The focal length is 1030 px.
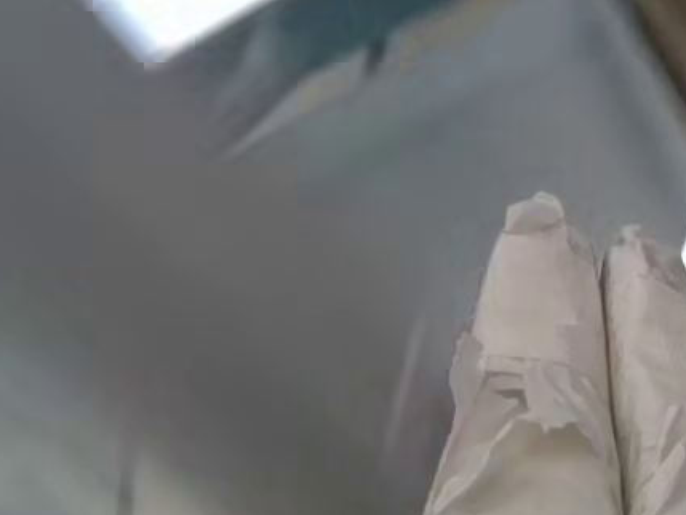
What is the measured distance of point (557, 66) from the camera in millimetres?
726

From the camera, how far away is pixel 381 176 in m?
0.76

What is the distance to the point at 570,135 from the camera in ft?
2.22

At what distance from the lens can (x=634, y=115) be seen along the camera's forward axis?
643mm

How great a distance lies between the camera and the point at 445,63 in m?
0.76

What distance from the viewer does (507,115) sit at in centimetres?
72.2

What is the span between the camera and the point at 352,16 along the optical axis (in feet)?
1.59
